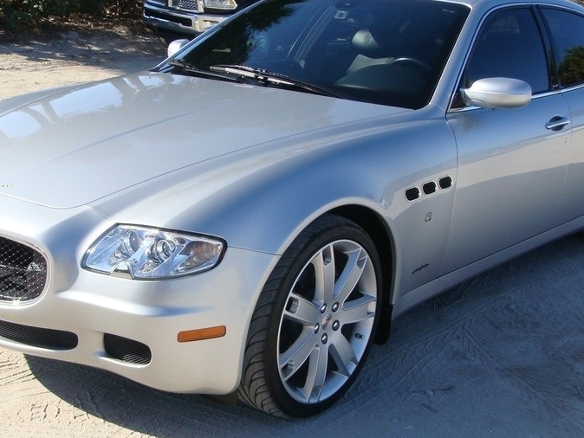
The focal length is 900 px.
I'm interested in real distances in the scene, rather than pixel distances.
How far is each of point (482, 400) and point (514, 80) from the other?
4.70ft

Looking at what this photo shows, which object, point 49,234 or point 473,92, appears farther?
point 473,92

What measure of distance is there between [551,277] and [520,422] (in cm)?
184

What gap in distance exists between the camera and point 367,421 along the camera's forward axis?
3542mm

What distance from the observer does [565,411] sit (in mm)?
3750

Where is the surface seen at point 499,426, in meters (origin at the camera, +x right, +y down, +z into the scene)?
(0.82, 0.83, 3.58)

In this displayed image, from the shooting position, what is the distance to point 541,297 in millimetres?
4966

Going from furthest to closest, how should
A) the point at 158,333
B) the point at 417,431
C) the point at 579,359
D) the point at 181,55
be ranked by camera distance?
the point at 181,55 → the point at 579,359 → the point at 417,431 → the point at 158,333

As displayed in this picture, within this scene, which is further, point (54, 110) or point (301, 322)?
point (54, 110)

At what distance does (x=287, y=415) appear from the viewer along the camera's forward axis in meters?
3.41

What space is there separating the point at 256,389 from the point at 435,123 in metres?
1.49

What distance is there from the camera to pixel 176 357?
2987 millimetres

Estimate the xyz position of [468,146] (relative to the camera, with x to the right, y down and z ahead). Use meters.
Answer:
(0.80, -0.33, 4.08)

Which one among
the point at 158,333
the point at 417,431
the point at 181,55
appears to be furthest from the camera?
the point at 181,55

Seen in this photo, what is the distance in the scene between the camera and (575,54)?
5215 millimetres

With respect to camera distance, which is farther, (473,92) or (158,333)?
(473,92)

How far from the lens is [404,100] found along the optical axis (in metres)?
4.11

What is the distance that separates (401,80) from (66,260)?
1.96 meters

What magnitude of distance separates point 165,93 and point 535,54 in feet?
6.65

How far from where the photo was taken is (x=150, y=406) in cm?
352

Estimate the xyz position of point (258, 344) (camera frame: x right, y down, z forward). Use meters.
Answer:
(-0.12, 0.44, 3.15)

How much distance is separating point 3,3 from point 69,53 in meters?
1.26

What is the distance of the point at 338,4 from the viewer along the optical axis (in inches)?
189
